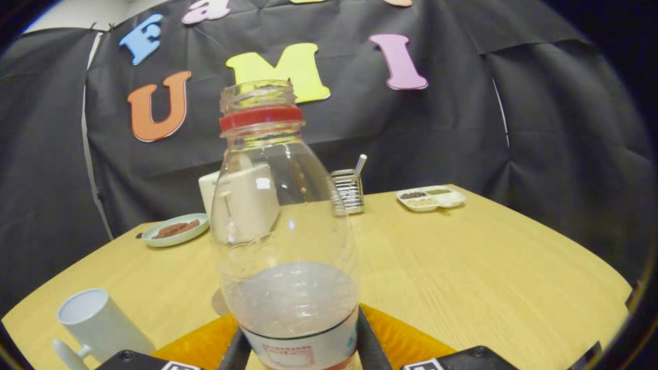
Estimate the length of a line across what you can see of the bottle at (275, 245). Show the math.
Physical size: about 5.8 cm
Edges: (216, 258), (350, 229)
Size in pixels = sqrt((350 - 216)^2 + (258 - 229)^2) = 137 px
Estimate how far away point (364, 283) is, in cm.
27.5
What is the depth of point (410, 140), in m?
0.693
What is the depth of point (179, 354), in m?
0.083
